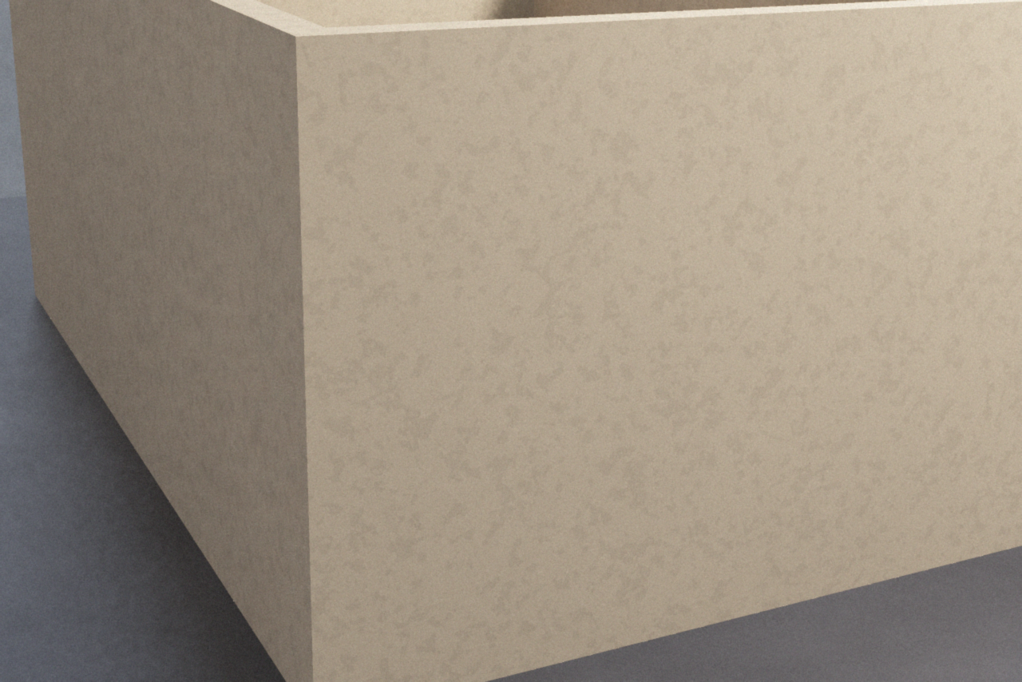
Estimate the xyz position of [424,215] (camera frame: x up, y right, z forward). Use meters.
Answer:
(0.029, -0.020, 0.347)

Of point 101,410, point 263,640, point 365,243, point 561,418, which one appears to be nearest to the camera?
point 365,243

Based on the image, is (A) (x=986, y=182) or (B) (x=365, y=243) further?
(A) (x=986, y=182)

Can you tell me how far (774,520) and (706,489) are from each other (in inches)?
1.09

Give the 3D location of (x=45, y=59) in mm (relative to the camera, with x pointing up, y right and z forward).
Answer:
(110, -182, 592)

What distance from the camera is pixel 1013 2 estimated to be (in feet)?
1.336

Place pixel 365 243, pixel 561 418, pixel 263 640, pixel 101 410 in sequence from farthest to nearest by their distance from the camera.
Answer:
pixel 101 410 > pixel 263 640 > pixel 561 418 > pixel 365 243

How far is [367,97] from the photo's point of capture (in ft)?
1.090

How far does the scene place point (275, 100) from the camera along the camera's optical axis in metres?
0.339

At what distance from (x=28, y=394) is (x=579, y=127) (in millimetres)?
309

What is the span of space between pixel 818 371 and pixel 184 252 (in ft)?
0.596

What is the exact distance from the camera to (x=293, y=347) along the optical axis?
351mm

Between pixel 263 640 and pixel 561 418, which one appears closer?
pixel 561 418

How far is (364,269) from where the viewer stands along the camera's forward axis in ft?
1.131

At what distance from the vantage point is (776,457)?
1.376 ft

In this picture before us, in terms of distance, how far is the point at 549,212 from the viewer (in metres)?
0.362

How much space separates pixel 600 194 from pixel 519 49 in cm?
4.3

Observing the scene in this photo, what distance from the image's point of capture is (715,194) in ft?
1.255

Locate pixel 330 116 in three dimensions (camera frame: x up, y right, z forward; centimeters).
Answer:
(4.9, -3.9, 33.0)

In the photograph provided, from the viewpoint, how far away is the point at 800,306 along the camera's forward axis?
40.6 centimetres

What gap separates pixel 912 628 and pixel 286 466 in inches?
7.29

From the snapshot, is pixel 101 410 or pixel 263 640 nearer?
pixel 263 640

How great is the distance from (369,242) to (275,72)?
0.141 feet
